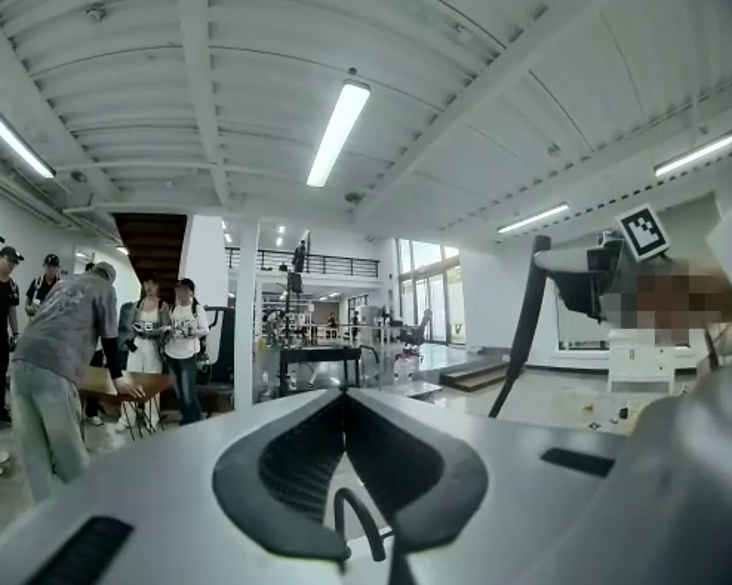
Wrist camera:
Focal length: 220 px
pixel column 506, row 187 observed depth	2.666 meters.
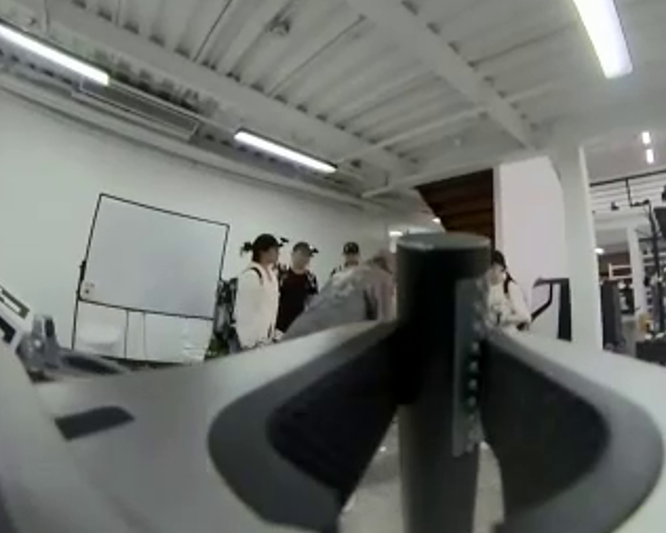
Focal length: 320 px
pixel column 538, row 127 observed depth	2.467 meters.
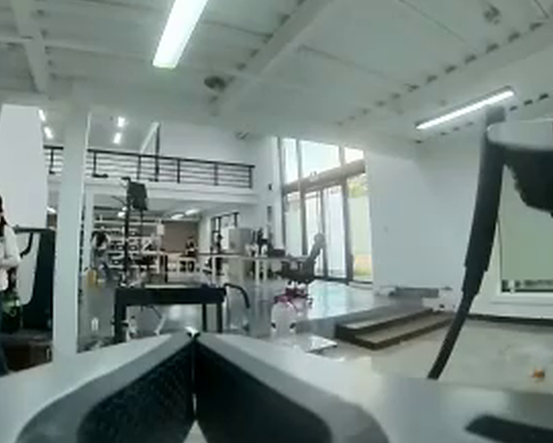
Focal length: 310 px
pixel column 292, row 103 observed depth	3.586 meters.
